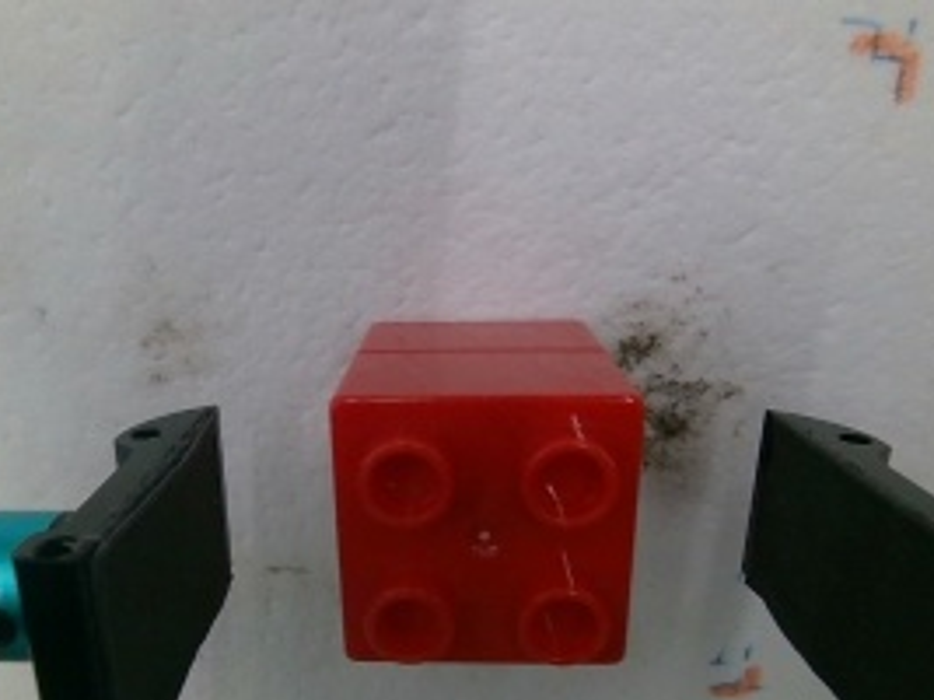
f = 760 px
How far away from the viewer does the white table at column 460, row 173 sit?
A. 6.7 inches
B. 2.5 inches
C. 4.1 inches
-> C. 4.1 inches
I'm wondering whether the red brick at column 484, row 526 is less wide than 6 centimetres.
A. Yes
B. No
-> A. Yes
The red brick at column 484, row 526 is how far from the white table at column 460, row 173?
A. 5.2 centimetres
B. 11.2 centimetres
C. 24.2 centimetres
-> A. 5.2 centimetres
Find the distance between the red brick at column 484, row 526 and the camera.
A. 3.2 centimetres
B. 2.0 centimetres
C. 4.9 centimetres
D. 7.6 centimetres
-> D. 7.6 centimetres
